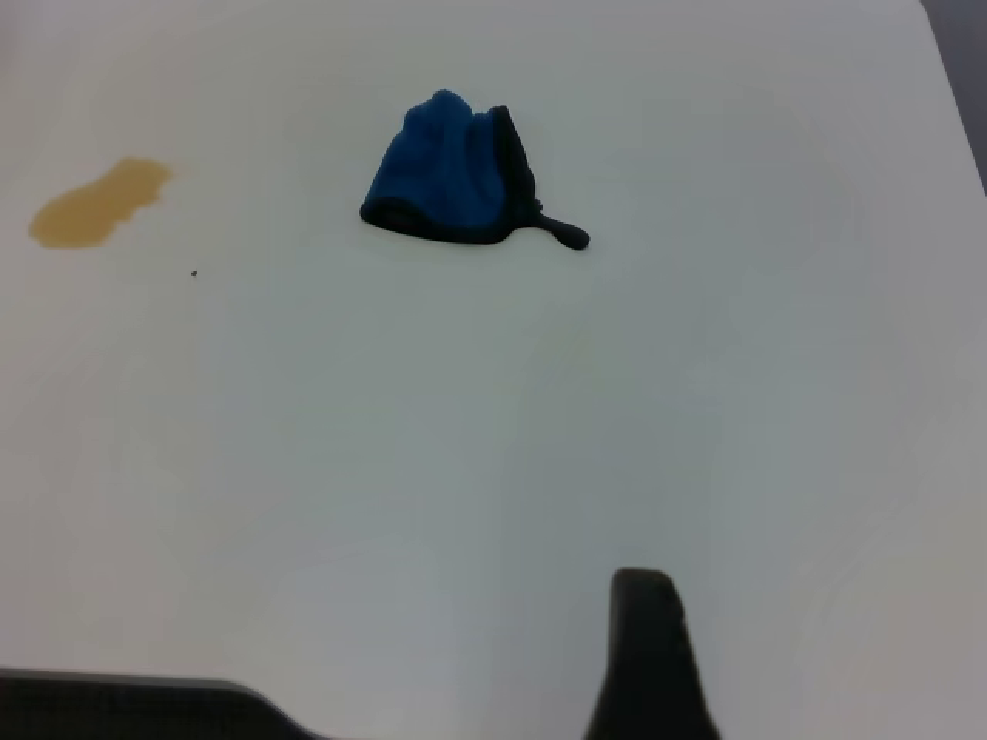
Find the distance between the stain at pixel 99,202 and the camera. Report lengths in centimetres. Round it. roughly 62 cm
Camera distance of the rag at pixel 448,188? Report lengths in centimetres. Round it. roughly 62 cm
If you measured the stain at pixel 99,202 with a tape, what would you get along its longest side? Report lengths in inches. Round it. roughly 4 in
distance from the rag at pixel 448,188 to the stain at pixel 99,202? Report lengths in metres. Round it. roughly 0.23 m
